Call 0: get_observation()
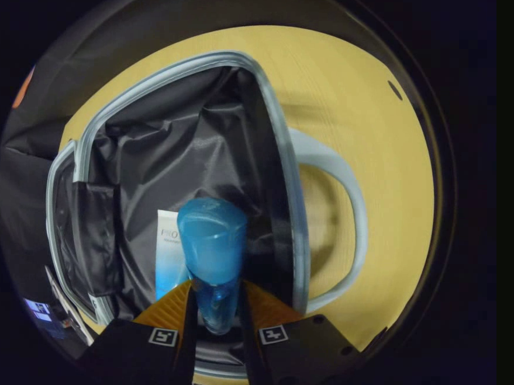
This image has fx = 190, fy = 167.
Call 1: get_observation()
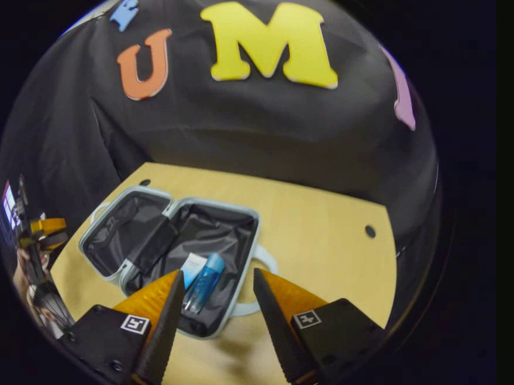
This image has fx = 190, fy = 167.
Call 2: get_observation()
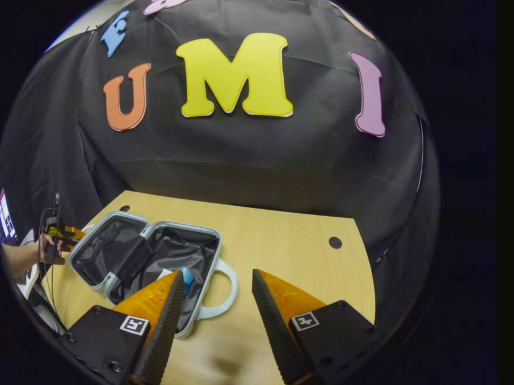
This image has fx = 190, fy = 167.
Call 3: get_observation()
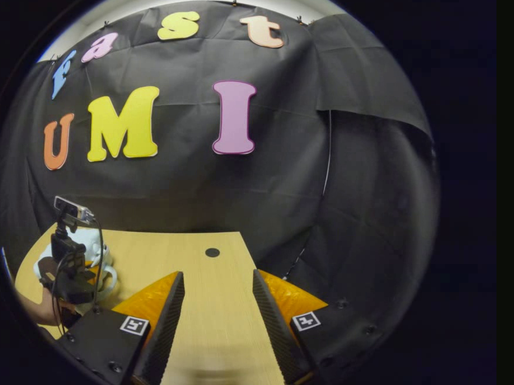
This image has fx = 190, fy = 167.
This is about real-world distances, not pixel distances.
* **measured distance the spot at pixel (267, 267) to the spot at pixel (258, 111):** 91 centimetres
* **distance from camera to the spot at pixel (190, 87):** 64 centimetres
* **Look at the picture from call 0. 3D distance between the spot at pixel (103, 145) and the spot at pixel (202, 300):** 27 centimetres
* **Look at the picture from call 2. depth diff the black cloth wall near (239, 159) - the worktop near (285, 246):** 9 centimetres
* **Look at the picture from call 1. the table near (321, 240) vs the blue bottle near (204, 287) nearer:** the blue bottle
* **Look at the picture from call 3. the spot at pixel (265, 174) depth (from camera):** 85 centimetres
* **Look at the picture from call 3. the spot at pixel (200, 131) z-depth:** 70 centimetres
